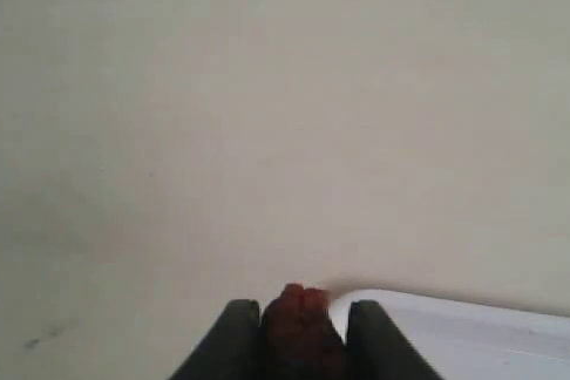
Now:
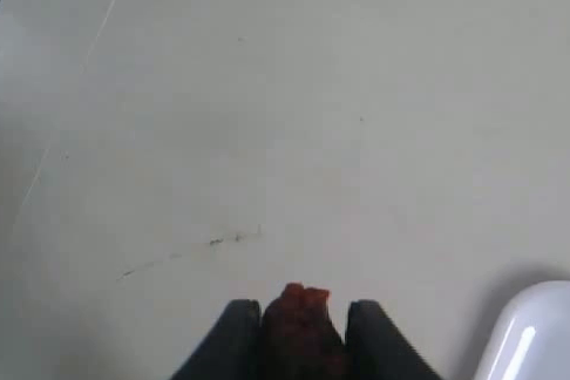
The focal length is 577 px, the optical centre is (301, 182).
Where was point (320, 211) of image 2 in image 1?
[128, 280]
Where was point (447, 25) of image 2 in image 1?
[209, 67]
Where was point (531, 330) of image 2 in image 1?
hidden
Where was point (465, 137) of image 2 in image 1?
[246, 172]
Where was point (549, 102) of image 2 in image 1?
[310, 123]
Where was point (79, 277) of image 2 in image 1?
out of view
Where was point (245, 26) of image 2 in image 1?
[16, 103]
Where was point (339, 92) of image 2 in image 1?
[123, 152]
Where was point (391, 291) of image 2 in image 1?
hidden
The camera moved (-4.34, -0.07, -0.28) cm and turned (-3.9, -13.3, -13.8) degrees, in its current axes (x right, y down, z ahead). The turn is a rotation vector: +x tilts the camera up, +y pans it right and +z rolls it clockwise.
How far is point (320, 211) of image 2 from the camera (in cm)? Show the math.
Match in image 1: (128, 280)
Lens distortion: small
With the camera's turn undone = (128, 280) rotated by (3.9, 13.3, 13.8) degrees = (254, 211)
Parallax in x = 254 - 320 = -66 px
Pixels from centre = 254 - 301 = -47 px
Depth = (focal length * move right - pixels from centre * move ahead) / parallax = (577 * (-4.34) - (-47) * (-0.28)) / (-66) = (-2504.18 - 13.16) / (-66) = -2517.34 / (-66) = 38.1 cm
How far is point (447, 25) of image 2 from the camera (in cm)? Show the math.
Match in image 1: (209, 67)
Lens distortion: small
With the camera's turn undone = (209, 67) rotated by (3.9, 13.3, 13.8) degrees = (377, 24)
Parallax in x = 377 - 447 = -70 px
Pixels from centre = 377 - 301 = 76 px
Depth = (focal length * move right - pixels from centre * move ahead) / parallax = (577 * (-4.34) - 76 * (-0.28)) / (-70) = (-2504.18 - (-21.28)) / (-70) = -2482.9 / (-70) = 35.5 cm
